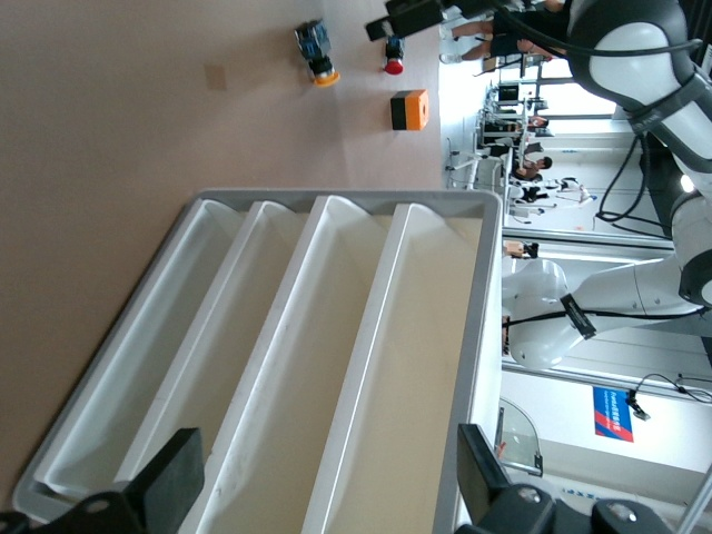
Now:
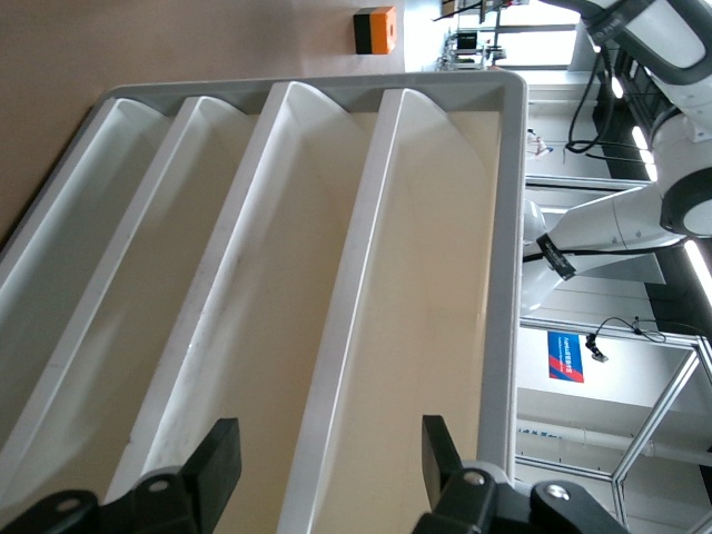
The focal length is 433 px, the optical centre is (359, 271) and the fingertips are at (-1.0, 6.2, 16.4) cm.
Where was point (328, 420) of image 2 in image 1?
[341, 448]
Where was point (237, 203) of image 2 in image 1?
[288, 286]
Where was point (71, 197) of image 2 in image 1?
[171, 275]
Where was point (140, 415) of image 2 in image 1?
[218, 436]
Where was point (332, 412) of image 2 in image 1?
[344, 442]
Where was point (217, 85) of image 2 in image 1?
[276, 192]
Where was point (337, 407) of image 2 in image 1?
[349, 442]
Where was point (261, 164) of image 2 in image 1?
[307, 257]
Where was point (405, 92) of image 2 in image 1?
[412, 206]
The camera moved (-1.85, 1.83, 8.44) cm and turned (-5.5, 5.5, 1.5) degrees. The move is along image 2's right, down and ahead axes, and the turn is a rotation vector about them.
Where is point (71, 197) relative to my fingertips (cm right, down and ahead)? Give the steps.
Match in image 1: (171, 275)
Lens distortion: small
Corrected for the turn = (171, 275) rotated by (5.5, -5.5, -1.5) degrees = (118, 238)
Shift in x = 118 - 71 = 47 px
Pixels from centre = 118 - 359 = -241 px
Depth = (focal length * move right - pixels from centre * move ahead) / shift = (433 * (-1.85) - (-241) * 8.44) / 47 = (-801.05 - (-2034.04)) / 47 = 1232.99 / 47 = 26.2 cm
Right of the camera ≈ -17.6 cm
Down from the camera ≈ -4.6 cm
From the fingertips = (right, down, depth) - fingertips = (-17.6, -4.6, 26.2) - (-1.0, 6.2, 16.4) = (-16.6, -10.8, 9.8) cm
Would closing now pinch that exact spot? no
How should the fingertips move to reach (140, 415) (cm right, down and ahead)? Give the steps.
Match in image 1: (218, 436)
Lens distortion: small
Corrected for the turn = (218, 436) rotated by (5.5, -5.5, -1.5) degrees = (180, 399)
Shift in x = 180 - 140 = 40 px
Pixels from centre = 180 - 359 = -179 px
Depth = (focal length * move right - pixels from centre * move ahead) / shift = (433 * (-1.85) - (-179) * 8.44) / 40 = (-801.05 - (-1510.76)) / 40 = 709.71 / 40 = 17.7 cm
Right of the camera = (x - centre x) * depth / focal length = (140 - 359) * 17.7 / 433 = -9.0 cm
Down from the camera = (y - centre y) * depth / focal length = (415 - 271) * 17.7 / 433 = 5.9 cm
From the fingertips = (right, down, depth) - fingertips = (-9.0, 5.9, 17.7) - (-1.0, 6.2, 16.4) = (-8.0, -0.3, 1.3) cm
Would closing now pinch that exact spot? no
